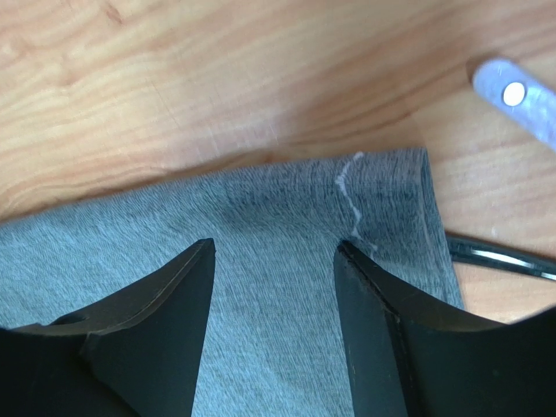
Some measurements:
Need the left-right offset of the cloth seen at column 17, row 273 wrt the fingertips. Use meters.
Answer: Roughly 0.164 m left for the cloth seen at column 17, row 273.
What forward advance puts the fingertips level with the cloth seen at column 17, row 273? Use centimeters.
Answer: About 3.6 cm along the axis.
